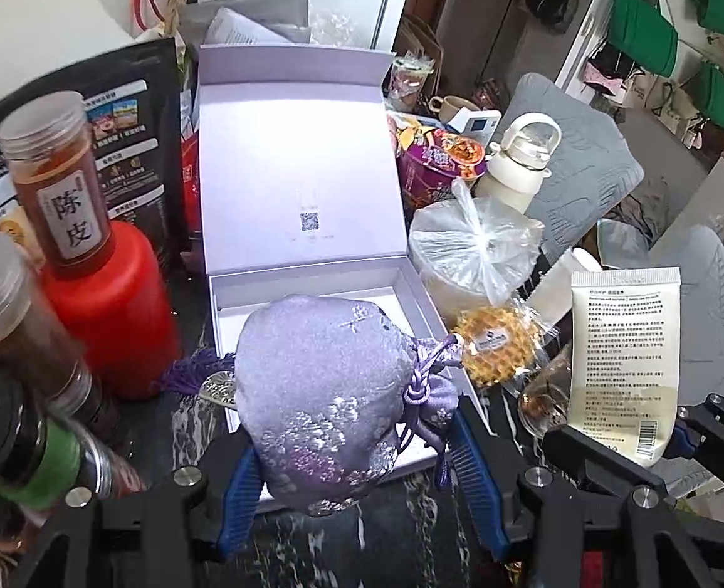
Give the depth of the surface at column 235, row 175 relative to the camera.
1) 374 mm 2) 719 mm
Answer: 1) 374 mm
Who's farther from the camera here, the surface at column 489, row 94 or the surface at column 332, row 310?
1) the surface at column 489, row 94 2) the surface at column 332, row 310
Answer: 1) the surface at column 489, row 94
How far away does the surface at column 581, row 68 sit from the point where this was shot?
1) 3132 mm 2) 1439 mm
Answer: 2) 1439 mm
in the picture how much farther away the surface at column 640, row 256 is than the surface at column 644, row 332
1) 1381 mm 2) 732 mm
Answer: 1) 1381 mm
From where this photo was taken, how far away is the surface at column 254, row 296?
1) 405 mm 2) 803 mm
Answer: 1) 405 mm
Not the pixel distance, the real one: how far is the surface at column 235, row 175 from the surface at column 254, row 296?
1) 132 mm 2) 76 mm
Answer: 1) 132 mm
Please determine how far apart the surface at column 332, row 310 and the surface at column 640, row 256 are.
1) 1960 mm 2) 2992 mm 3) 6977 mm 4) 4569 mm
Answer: 1) 1960 mm
